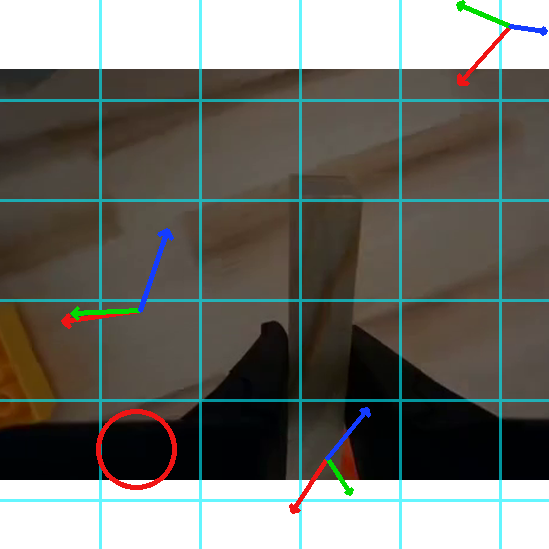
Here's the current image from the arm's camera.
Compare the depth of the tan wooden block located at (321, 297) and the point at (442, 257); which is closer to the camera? tan wooden block located at (321, 297)
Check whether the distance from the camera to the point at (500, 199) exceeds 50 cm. no
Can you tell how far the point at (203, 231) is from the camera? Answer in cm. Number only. 21.2
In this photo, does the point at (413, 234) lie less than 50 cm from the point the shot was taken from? yes
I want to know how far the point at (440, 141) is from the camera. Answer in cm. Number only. 21.8
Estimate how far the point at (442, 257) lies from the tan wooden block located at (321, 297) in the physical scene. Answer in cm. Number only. 17.2
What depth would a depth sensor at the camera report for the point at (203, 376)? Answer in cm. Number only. 22.2
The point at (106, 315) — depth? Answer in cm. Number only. 21.2
